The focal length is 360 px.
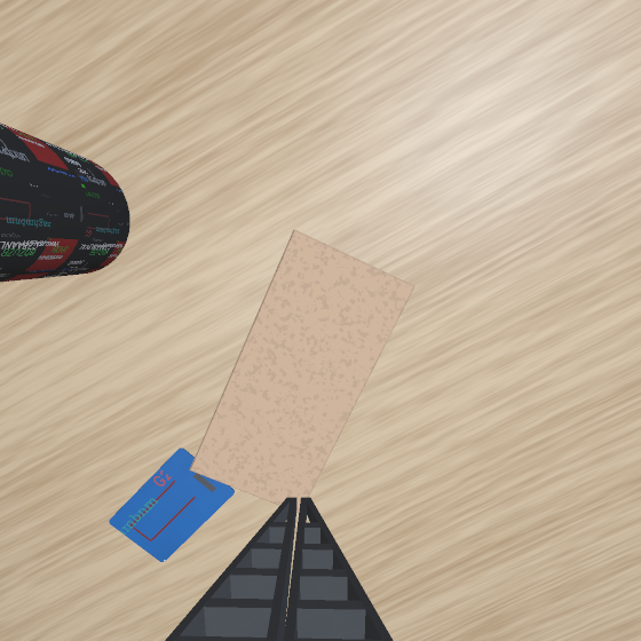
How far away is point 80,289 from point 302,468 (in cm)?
19.0

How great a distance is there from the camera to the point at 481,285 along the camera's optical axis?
25.0 cm

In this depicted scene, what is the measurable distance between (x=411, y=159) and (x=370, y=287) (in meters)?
0.114

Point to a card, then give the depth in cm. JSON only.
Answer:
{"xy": [169, 506], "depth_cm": 27.6}

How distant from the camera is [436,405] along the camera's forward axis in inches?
10.47

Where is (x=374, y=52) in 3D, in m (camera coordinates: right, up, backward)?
(0.033, 0.163, -0.222)

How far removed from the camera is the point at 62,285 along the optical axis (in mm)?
244

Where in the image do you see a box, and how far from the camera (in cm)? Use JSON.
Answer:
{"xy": [300, 371], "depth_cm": 17.7}

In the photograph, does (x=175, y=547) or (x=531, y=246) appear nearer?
(x=531, y=246)

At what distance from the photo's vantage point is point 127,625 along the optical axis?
0.296 metres

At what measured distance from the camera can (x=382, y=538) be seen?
286 millimetres

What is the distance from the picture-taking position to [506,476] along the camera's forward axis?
278mm

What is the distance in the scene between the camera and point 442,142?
0.232 m

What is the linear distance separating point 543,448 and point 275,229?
0.253m

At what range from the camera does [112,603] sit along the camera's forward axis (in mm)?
292

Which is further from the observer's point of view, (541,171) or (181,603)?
(181,603)

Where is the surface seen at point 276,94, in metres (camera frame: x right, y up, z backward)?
(-0.027, 0.140, -0.225)

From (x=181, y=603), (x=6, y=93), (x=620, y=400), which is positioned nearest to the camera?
(x=6, y=93)

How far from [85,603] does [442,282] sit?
373mm

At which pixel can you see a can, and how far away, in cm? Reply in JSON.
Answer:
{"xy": [55, 211], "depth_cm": 16.6}
